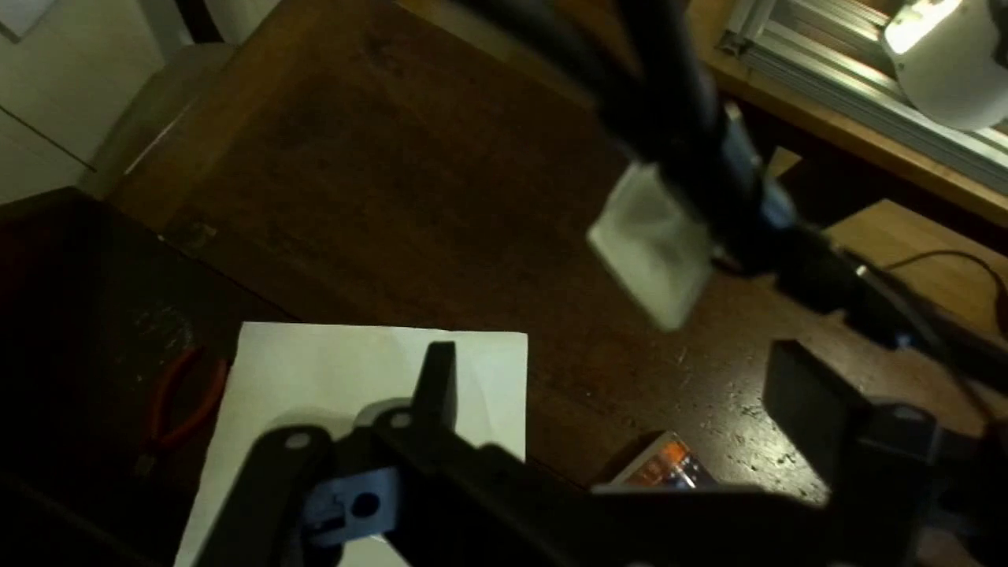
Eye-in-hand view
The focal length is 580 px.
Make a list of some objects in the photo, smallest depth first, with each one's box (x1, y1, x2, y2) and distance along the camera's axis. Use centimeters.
red-handled pliers: [135, 346, 228, 476], 47.8 cm
white paper sheet: [175, 323, 527, 567], 50.0 cm
aluminum profile frame: [720, 0, 1008, 195], 64.3 cm

